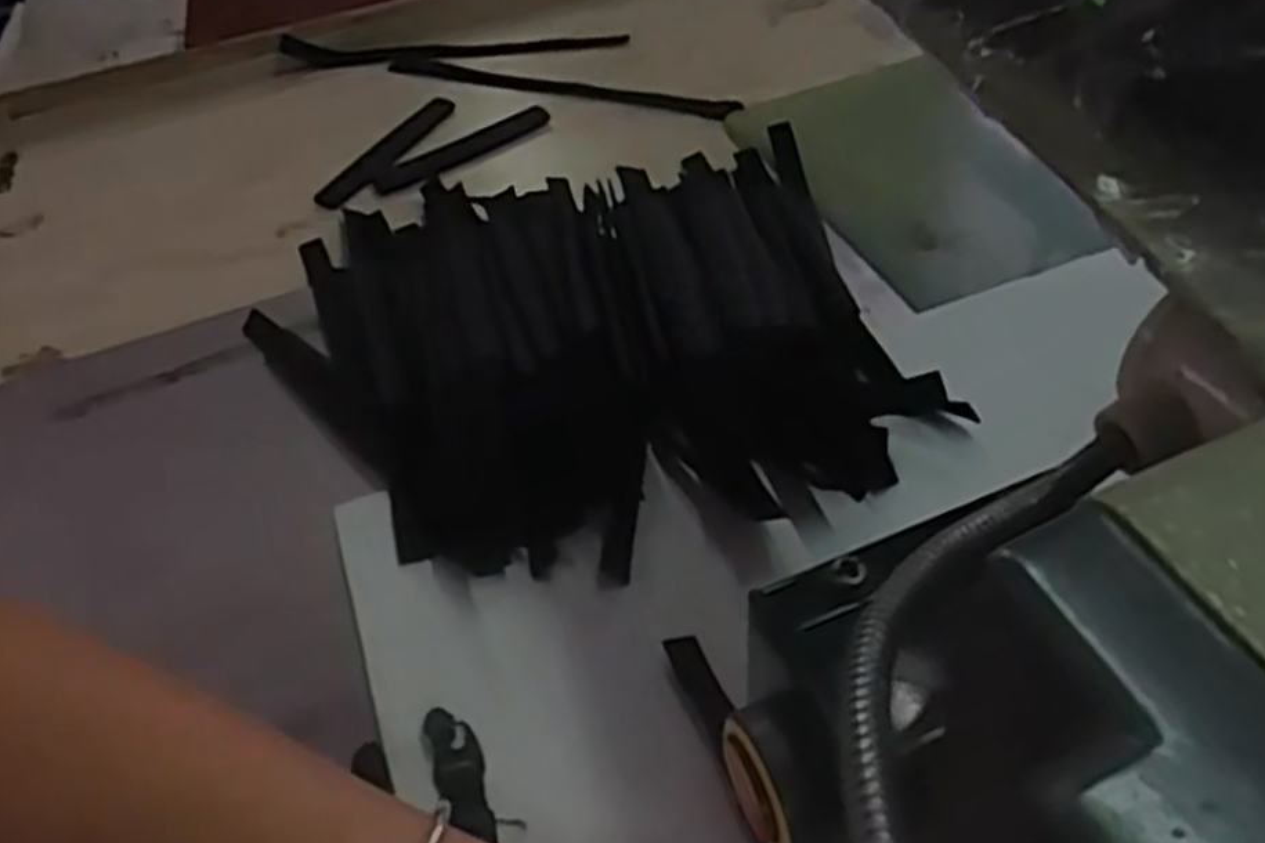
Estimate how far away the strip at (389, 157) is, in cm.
66.5
